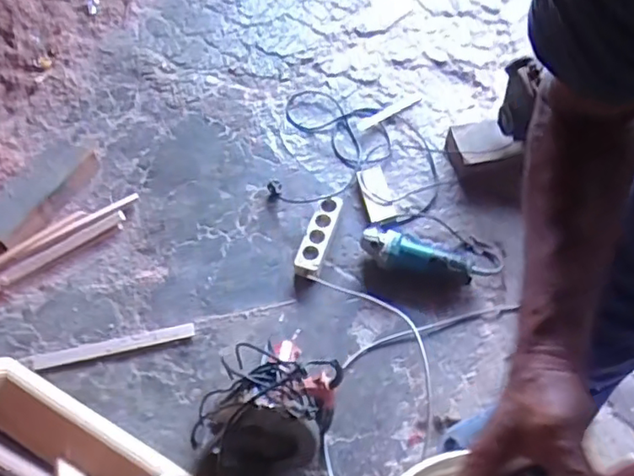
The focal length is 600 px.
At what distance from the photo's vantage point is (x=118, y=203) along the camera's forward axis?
1465mm

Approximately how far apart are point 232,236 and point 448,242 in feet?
1.64

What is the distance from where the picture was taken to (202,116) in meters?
1.62

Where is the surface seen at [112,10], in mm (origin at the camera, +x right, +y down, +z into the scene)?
(-614, -682, 1814)

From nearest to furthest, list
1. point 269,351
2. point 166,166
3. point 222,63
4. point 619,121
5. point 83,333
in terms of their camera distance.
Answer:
point 619,121, point 269,351, point 83,333, point 166,166, point 222,63

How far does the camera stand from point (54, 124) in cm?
162.9

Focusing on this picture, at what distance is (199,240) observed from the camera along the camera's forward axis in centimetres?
141.2

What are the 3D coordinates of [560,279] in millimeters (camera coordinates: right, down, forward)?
(162, 28, 402)

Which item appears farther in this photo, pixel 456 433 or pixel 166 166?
pixel 166 166

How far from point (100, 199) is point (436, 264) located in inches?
32.09

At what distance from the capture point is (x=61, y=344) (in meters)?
1.29

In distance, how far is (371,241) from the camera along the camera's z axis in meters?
1.31

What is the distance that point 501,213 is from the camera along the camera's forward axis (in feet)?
4.67

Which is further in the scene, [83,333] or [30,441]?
[83,333]

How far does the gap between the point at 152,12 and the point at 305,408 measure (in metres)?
1.36

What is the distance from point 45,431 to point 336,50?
4.106 feet

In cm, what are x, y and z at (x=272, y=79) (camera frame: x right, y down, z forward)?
(-12.6, -44.8, 171.5)

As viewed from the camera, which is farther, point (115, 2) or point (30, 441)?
point (115, 2)

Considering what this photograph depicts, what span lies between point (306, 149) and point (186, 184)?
1.038ft

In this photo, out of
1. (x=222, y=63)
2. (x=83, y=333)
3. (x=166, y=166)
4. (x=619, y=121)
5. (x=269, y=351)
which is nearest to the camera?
(x=619, y=121)

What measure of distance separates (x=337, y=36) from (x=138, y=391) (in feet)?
3.81

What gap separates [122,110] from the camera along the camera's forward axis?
1.65m

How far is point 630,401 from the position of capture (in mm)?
1164
